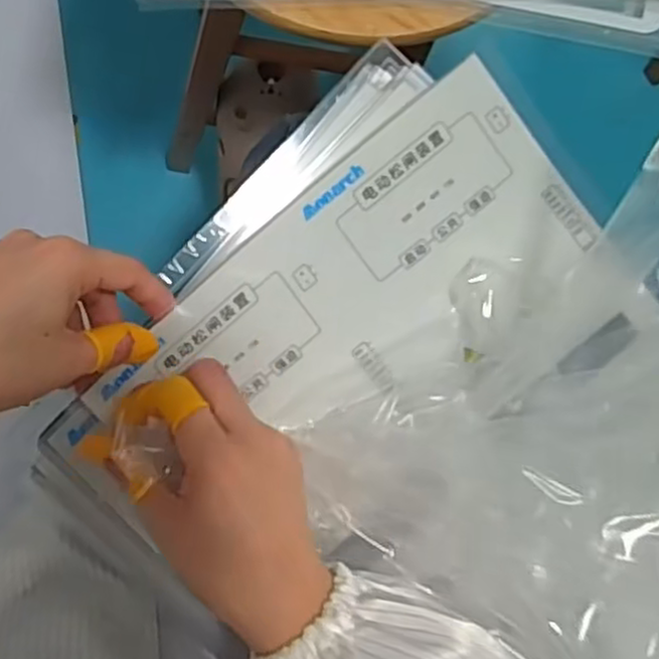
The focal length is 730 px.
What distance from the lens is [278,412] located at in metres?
0.400

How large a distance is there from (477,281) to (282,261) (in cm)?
10.2

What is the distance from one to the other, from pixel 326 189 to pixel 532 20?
0.205 m

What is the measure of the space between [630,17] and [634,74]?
0.734 metres

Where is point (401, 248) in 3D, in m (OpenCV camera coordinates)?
(0.037, -0.047, 0.404)

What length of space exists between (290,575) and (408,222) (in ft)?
0.613

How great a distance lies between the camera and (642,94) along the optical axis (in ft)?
3.793

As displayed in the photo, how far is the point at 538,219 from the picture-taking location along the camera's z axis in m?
0.420

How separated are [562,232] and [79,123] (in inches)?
31.66

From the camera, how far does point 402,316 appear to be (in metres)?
0.410

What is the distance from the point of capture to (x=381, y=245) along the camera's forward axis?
400mm

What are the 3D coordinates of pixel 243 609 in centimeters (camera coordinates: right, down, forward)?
(-3.9, 11.5, 32.7)

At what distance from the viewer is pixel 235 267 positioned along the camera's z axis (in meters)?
0.370

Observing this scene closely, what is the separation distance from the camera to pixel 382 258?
0.402 meters

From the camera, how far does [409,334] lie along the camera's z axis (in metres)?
0.413

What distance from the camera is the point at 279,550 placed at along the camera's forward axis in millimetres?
333

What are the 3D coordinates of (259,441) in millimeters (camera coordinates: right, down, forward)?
(-34, 48, 337)

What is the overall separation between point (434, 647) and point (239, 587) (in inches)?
3.28
